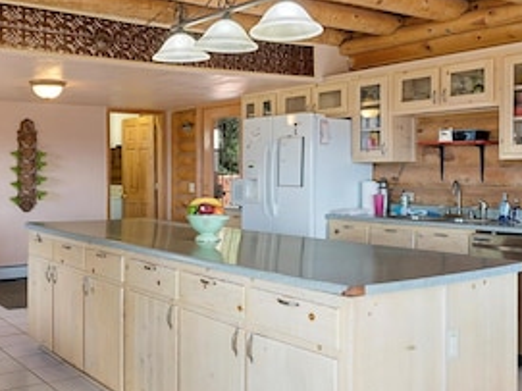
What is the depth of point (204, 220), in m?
3.467
